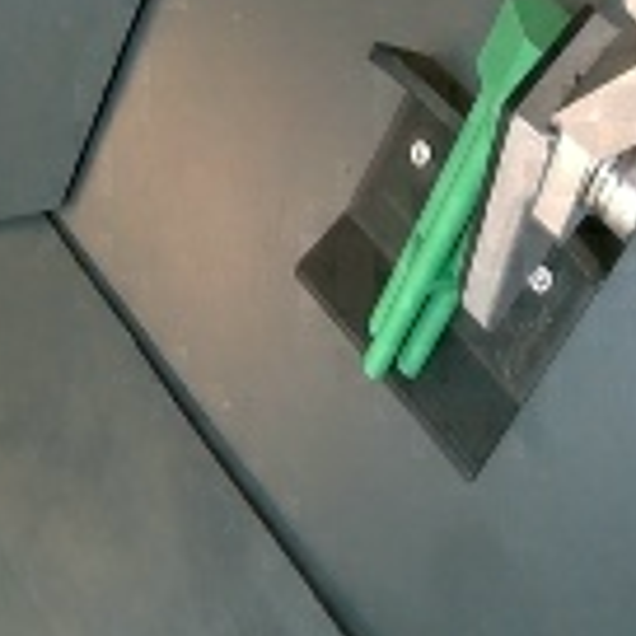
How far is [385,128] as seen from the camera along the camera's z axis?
39.2 cm

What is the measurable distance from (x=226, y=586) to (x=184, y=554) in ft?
0.096

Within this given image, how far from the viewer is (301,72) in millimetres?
409

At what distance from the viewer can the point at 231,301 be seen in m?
0.452

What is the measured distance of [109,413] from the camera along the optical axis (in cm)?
46.7

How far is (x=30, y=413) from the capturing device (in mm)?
464

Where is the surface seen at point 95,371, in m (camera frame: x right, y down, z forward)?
(-0.146, 0.026, 0.475)

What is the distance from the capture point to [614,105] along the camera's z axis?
0.098m

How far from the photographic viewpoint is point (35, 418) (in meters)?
0.463

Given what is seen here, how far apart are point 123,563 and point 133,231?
0.519 feet

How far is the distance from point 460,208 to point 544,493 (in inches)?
5.64

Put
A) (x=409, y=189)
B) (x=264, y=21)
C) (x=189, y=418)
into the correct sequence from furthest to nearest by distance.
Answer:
1. (x=189, y=418)
2. (x=264, y=21)
3. (x=409, y=189)

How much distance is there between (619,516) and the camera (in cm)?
36.6

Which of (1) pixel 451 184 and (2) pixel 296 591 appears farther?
(2) pixel 296 591

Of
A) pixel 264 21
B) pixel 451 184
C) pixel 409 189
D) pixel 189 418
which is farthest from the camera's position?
pixel 189 418

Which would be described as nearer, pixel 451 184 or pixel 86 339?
pixel 451 184

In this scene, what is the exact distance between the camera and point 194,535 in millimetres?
447

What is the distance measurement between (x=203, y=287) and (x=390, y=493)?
0.149 m

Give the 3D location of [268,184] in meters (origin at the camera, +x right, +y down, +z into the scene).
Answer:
(-0.029, -0.060, 0.429)

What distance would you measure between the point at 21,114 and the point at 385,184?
0.248 m

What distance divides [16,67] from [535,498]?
364 millimetres

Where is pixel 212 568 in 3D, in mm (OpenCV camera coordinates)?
(-63, 111, 442)
